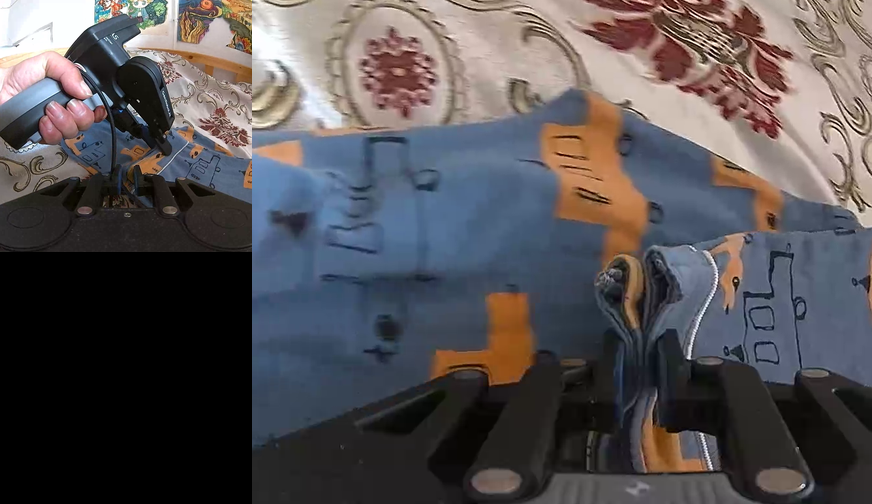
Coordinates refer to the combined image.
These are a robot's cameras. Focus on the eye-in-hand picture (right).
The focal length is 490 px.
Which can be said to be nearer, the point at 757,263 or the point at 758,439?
the point at 758,439

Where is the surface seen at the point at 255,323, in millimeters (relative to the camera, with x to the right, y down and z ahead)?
(-96, 23, 128)

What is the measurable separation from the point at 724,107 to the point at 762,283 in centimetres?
12.6

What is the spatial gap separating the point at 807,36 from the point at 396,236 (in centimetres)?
35.9

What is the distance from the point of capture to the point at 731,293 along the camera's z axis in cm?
17.6

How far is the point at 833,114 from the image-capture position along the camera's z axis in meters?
0.305

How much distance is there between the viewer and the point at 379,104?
19.2 cm

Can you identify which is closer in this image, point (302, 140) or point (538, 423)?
point (538, 423)

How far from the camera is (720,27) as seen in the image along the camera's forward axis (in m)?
0.303

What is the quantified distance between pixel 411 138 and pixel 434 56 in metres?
0.059

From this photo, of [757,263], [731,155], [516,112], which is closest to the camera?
[757,263]

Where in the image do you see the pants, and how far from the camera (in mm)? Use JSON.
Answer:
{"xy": [372, 241], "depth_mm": 140}

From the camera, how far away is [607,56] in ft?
0.823

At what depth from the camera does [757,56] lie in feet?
0.952

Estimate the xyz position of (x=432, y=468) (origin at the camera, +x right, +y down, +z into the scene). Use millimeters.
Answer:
(-21, 34, 70)

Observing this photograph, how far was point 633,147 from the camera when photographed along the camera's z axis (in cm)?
21.9

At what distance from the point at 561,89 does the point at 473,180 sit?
0.090 m

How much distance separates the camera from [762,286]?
18.4 cm
